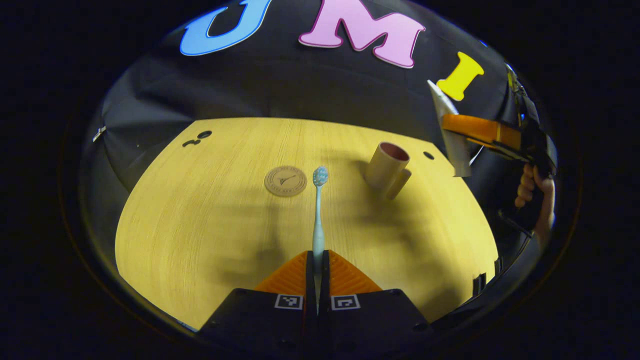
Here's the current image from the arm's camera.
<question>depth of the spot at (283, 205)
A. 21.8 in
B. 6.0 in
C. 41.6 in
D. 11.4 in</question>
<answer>D</answer>
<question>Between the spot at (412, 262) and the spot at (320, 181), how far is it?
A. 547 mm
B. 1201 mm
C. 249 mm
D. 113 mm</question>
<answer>C</answer>
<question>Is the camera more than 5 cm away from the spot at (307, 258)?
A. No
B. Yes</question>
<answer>B</answer>
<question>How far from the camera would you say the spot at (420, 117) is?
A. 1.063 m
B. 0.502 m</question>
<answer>B</answer>
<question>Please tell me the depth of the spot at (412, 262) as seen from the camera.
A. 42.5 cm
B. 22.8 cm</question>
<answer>B</answer>
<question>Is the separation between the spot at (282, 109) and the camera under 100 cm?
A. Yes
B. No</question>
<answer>A</answer>
